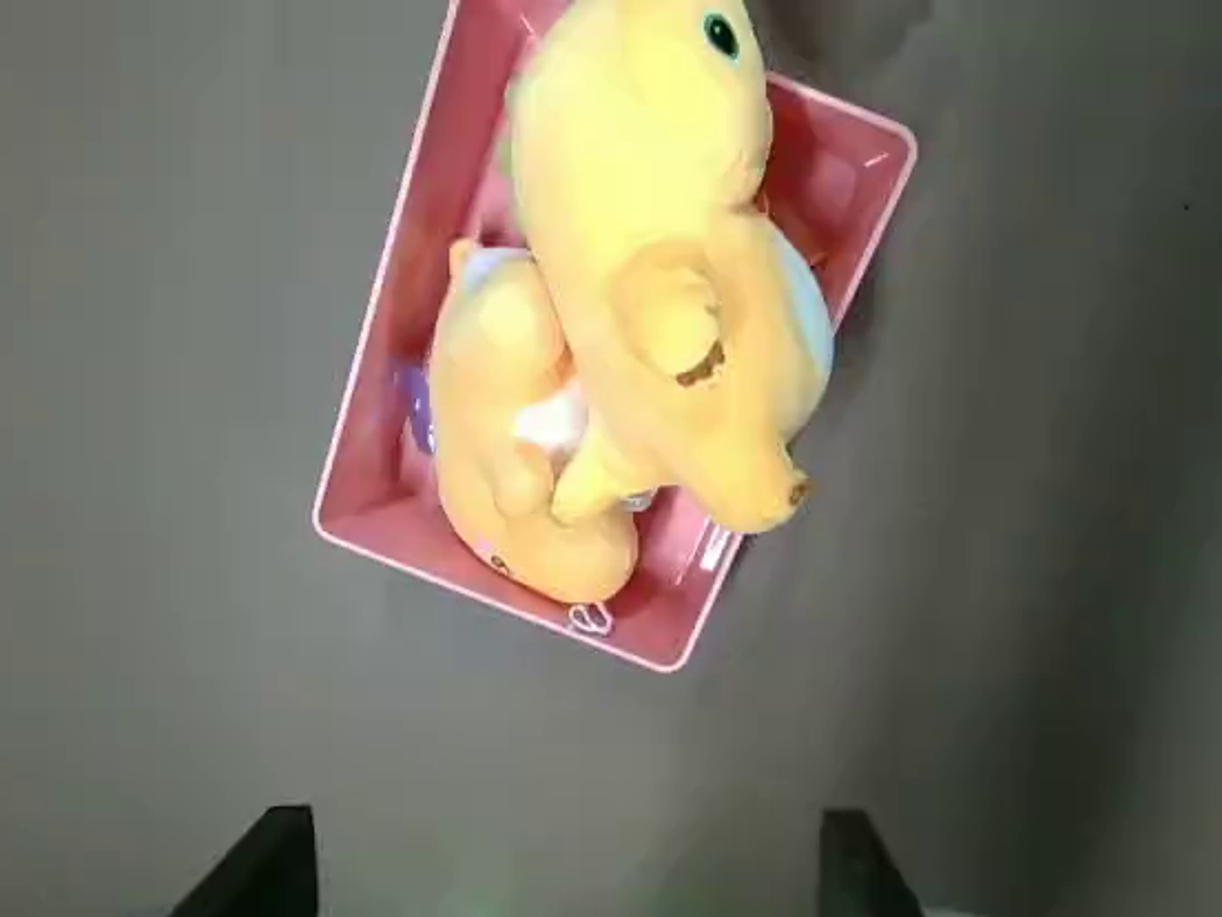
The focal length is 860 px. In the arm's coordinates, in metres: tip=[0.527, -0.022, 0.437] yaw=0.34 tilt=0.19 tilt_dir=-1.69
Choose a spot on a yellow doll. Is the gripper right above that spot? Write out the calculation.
Yellow doll: pixel (510, 408)
Spot straight below the gripper: (660, 477)
Gap right in the image ≈ -0.079 m
Gap up in the image ≈ 0.032 m
Image right, in the arm's axes = (cos(yaw), sin(yaw)) = (cos(0.34), sin(0.34)) = (0.943, 0.333)
Image up, in the arm's axes = (-sin(yaw), cos(yaw)) = (-0.333, 0.943)
Move = gap right · image right + gap up · image up = -0.079 · (0.943, 0.333) + 0.032 · (-0.333, 0.943) = (-0.085, 0.004) m
Target = tip + move = (0.527, -0.022) + (-0.085, 0.004) = (0.442, -0.018) m
Distance to move = √((-0.085)² + 0.004²) = 0.085 m
Lined up (within 0.02 m)? 0.085 ≥ 0.02, so no
